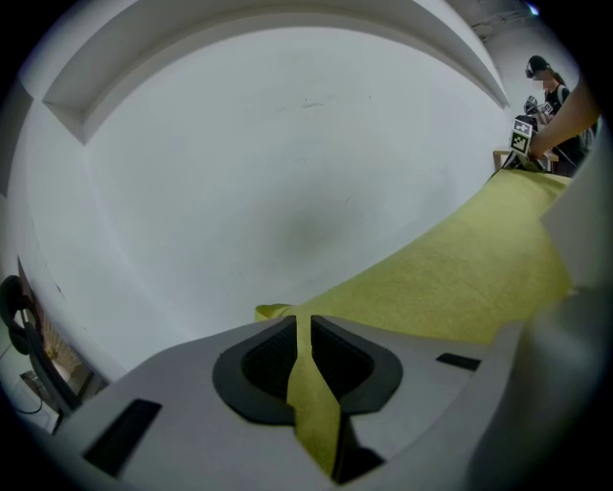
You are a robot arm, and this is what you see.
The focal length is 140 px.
How far away does the spot at (236, 119) sit from the point where this was shot? Use a full sentence.

Looking through the camera, the spot at (236, 119) is about 226 millimeters away.

How far away does the spot at (413, 137) sit from the point where this was shot? Use a full sentence.

Looking through the camera, the spot at (413, 137) is about 336 millimeters away.

How far away does the spot at (429, 171) sit from the point where this was shot? Use a full sentence.

Looking through the camera, the spot at (429, 171) is about 390 millimeters away.

How far away does the spot at (186, 254) sit from the point where this was shot? Use a full sentence.

Looking through the camera, the spot at (186, 254) is about 287 millimeters away.

